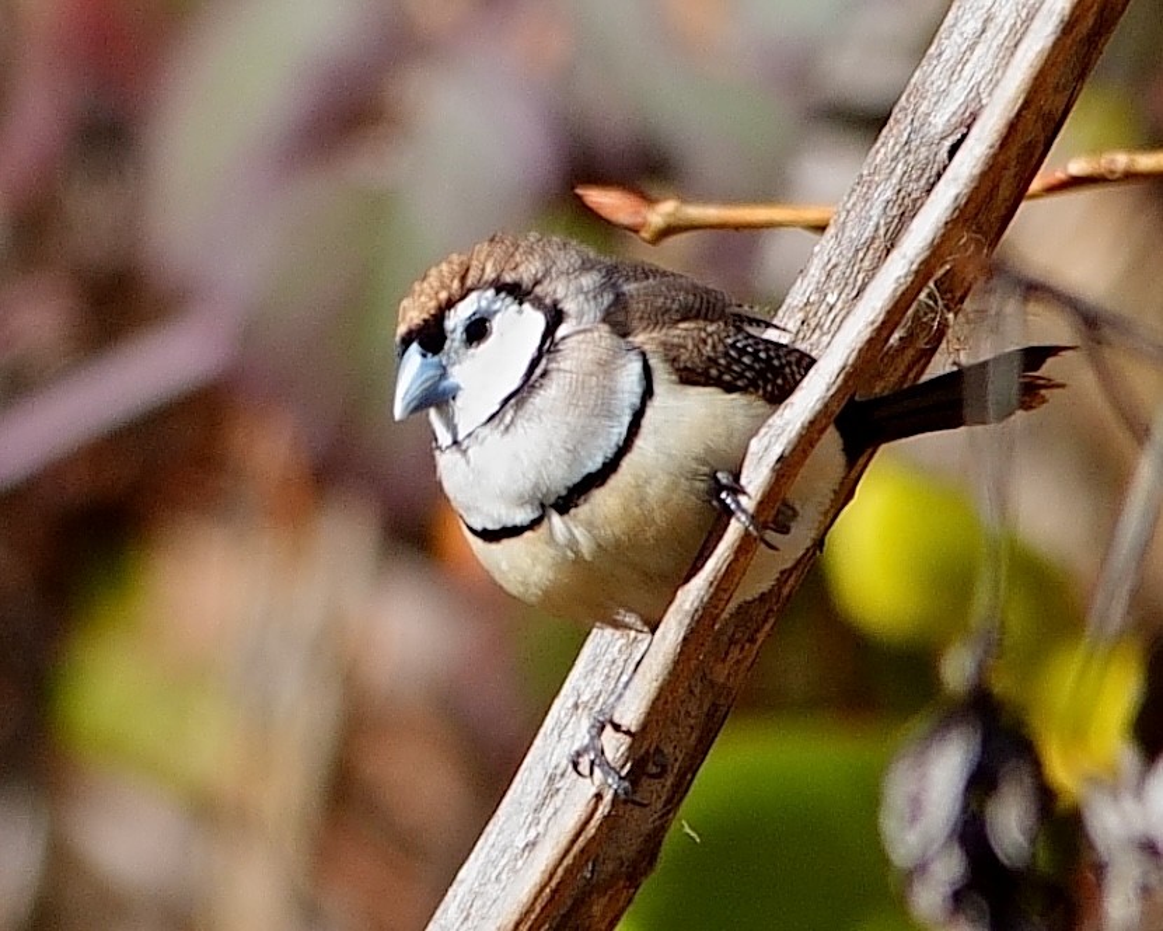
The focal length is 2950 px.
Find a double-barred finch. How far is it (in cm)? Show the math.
Location: (629, 419)
Endpoints: (400, 403), (1038, 403)
Apparent size = 1038 - 400 = 638 px
Real size: about 8.5 cm
Distance = focal length * real size / apparent size = 2950 * 8.5 / 638 = 39.3 cm
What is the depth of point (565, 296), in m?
0.407
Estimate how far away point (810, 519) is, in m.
0.391
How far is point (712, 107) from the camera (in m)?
0.562
